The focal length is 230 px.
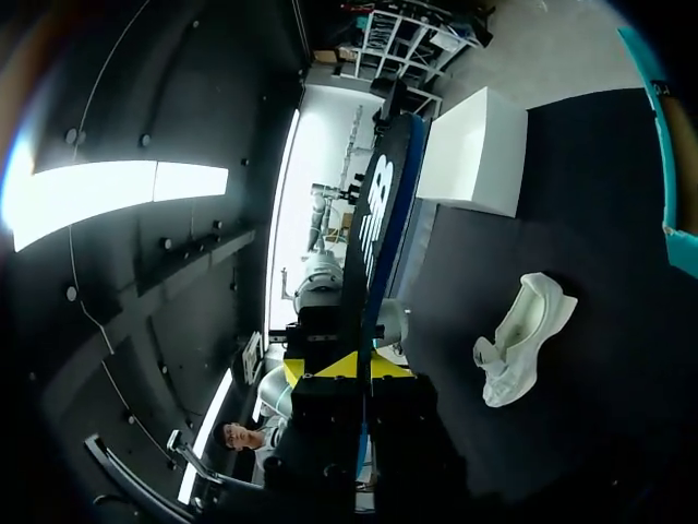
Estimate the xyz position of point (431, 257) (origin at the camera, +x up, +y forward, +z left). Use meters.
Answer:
(0.048, 0.914, -0.270)

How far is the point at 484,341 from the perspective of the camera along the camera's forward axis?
33.5cm

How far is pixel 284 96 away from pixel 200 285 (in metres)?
4.16

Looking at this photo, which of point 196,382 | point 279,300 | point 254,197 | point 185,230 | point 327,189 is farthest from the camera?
point 279,300

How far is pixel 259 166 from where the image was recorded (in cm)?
418.5

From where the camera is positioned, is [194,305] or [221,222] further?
[221,222]

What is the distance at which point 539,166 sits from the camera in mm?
370

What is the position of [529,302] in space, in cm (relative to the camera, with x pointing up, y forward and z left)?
(-6.1, 33.0, -29.2)

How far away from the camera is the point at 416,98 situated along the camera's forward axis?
3102 mm

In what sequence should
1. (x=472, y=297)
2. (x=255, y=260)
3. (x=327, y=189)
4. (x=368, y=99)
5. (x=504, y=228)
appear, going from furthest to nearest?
(x=255, y=260) → (x=368, y=99) → (x=327, y=189) → (x=472, y=297) → (x=504, y=228)

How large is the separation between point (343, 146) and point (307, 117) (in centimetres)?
106.5

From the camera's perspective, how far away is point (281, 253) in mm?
4944

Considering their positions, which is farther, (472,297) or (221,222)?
(221,222)

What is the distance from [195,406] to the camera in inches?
109.39

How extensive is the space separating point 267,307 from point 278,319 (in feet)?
1.49

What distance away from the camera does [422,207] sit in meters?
1.08

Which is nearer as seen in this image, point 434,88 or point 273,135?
point 434,88

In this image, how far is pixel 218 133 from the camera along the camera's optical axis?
8.575 feet

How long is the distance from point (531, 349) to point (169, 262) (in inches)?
127.58

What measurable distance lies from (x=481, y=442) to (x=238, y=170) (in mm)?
4985

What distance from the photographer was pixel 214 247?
302.0 cm

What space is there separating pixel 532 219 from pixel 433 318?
51.6 centimetres

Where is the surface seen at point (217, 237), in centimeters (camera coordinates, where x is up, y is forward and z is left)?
(52.8, 327.4, 250.1)
